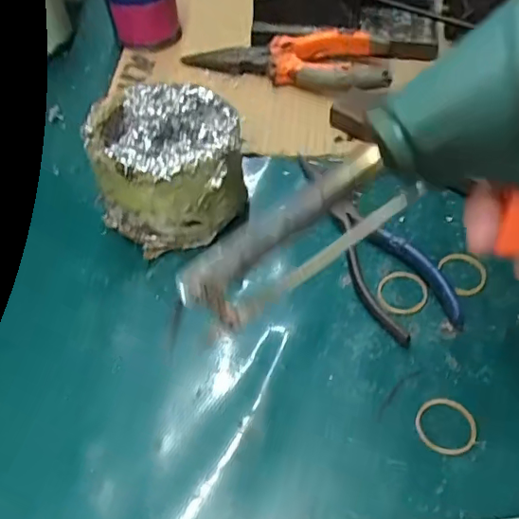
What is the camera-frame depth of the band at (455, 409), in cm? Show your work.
Opposite edges: (415, 427), (477, 427)
Actual span across the view ≈ 3.1 cm
Apparent span = 477 - 415 = 62 px
Focal length ≈ 550 px
Depth = focal length · actual span / apparent span = 550 · 3.1 / 62 = 27.5 cm
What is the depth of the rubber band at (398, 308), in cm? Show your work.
Opposite edges: (376, 293), (428, 293)
Actual span across the view ≈ 3.0 cm
Apparent span = 428 - 376 = 52 px
Depth = focal length · actual span / apparent span = 550 · 3.0 / 52 = 31.7 cm
